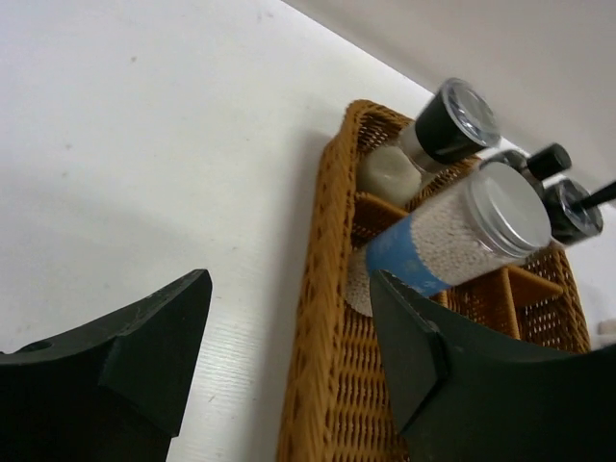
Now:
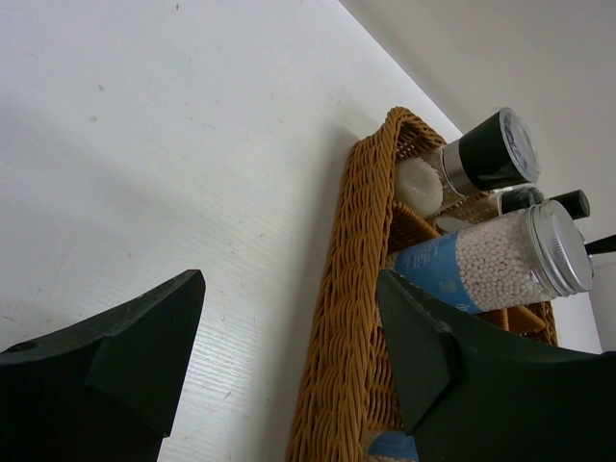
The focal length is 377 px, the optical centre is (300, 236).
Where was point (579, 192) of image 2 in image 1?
[555, 145]
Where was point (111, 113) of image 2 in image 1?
[79, 165]
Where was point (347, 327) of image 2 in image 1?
[316, 321]
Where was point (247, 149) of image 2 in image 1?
[213, 171]
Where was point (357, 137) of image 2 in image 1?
[330, 136]
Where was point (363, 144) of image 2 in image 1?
[331, 143]
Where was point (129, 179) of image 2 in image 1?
[101, 219]
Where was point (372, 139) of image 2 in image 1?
[336, 137]
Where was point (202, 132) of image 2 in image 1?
[167, 165]
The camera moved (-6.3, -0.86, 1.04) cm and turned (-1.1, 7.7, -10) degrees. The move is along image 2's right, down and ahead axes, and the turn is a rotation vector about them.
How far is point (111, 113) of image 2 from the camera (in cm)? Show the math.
Match in image 1: (79, 165)
Lens distortion: small
With the camera's turn undone = (79, 165) rotated by (1.1, -7.7, 10) degrees = (22, 105)
Shift in x = 22 - 111 = -89 px
Pixels from centre = 22 - 300 = -278 px
Depth = (focal length · move right - pixels from centre · move ahead) / shift = (377 · (-6.3) - (-278) · 1.04) / (-89) = (-2375.1 - (-289.12)) / (-89) = -2085.98 / (-89) = 23.4 cm
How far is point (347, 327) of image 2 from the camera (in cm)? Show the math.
Match in image 1: (316, 321)
Lens distortion: small
With the camera's turn undone = (316, 321) rotated by (1.1, -7.7, 10) degrees = (251, 311)
Shift in x = 251 - 347 = -96 px
Pixels from centre = 251 - 300 = -49 px
Depth = (focal length · move right - pixels from centre · move ahead) / shift = (377 · (-6.3) - (-49) · 1.04) / (-96) = (-2375.1 - (-50.96)) / (-96) = -2324.14 / (-96) = 24.2 cm
